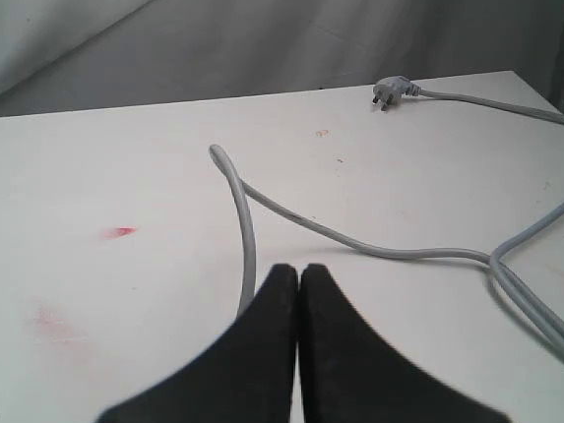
The direct distance between the plug near column 391, row 92 and the surface at column 371, row 211 works out to 22 cm.
Measured from the camera, the farther of the surface at column 253, row 151 and the surface at column 302, row 303 is the surface at column 253, row 151.
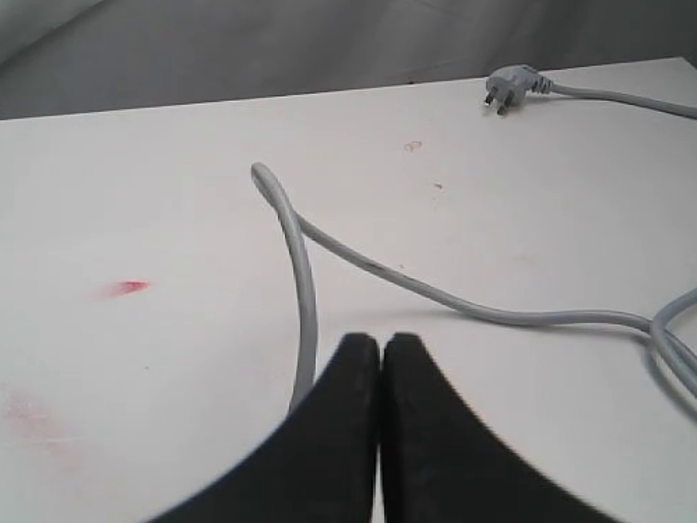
The direct distance between the surface at column 637, row 127 and the plug near column 509, row 88 works out to 11 cm.
